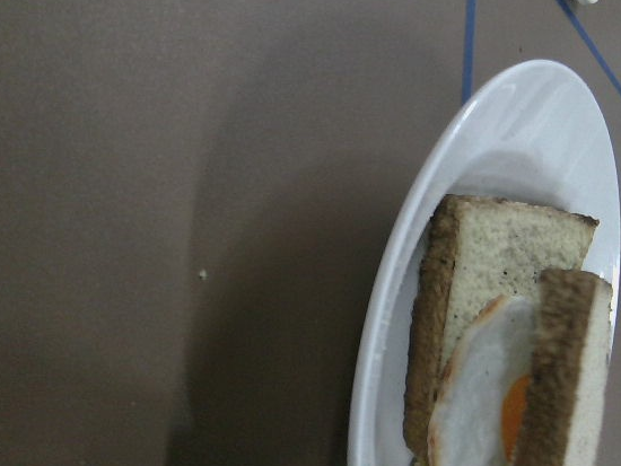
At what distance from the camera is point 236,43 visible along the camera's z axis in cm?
15.9

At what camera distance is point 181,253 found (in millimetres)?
142

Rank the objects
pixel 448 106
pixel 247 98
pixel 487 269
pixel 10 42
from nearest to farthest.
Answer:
pixel 10 42, pixel 247 98, pixel 487 269, pixel 448 106

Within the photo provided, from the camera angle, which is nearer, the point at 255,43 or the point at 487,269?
the point at 255,43

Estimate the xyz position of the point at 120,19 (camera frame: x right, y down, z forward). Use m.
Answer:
(-0.048, -0.053, 0.132)

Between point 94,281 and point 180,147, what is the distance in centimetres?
4.2

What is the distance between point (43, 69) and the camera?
0.118 m

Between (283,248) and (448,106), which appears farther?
(448,106)

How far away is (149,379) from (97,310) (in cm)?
2.3

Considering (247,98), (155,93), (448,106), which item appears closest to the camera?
(155,93)

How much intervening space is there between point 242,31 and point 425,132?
0.347 feet

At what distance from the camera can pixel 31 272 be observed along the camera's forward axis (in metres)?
0.114

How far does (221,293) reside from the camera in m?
0.151

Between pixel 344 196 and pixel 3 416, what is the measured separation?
0.406 feet

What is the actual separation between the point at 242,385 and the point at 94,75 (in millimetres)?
93

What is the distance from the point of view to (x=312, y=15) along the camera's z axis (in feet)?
0.604

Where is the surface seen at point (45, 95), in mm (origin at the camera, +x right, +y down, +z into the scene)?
(-59, -31, 118)

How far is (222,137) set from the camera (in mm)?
153

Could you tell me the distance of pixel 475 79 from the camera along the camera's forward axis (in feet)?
0.909

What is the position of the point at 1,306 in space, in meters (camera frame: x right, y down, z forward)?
(-0.064, 0.015, 0.110)

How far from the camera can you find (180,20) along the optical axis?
145mm

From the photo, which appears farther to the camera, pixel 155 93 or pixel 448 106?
pixel 448 106

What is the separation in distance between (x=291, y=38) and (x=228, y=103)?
38 mm
